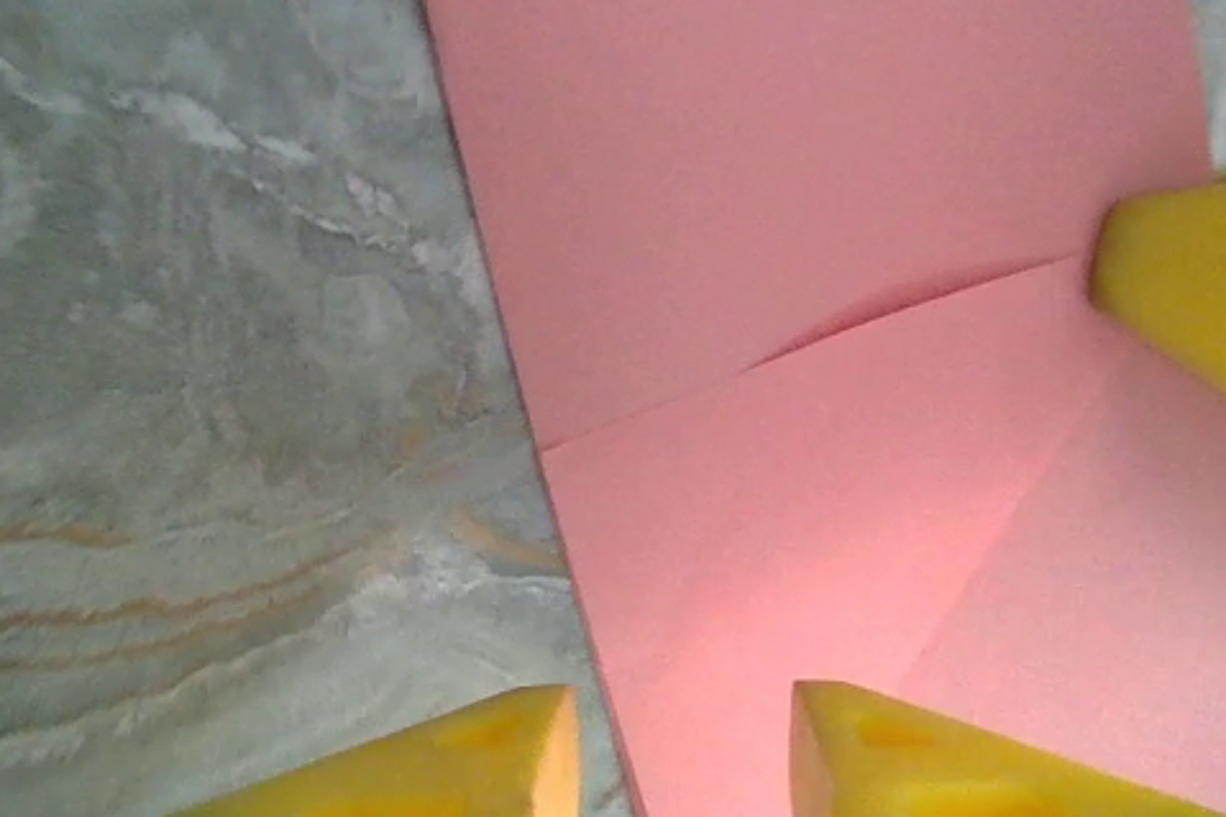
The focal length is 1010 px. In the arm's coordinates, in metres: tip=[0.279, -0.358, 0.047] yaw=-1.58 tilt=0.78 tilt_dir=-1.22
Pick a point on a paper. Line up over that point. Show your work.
Paper: pixel (815, 39)
Where the gripper would land: (489, 622)
Gap right in the image ≈ 0.041 m
Gap up in the image ≈ 0.067 m
Image right, in the arm's axes = (cos(yaw), sin(yaw)) = (cos(-1.58), sin(-1.58)) = (-0.009, -1.000)
Image up, in the arm's axes = (-sin(yaw), cos(yaw)) = (1.000, -0.009)
Move = gap right × image right + gap up × image up = 0.041 × (-0.009, -1.000) + 0.067 × (1.000, -0.009) = (0.067, -0.042) m
Target = tip + move = (0.279, -0.358) + (0.067, -0.042) = (0.346, -0.400) m
Length of the move = √(0.067² + (-0.042)²) = 0.079 m
Lined up already (within 0.02 m)? 0.079 ≥ 0.02, so no
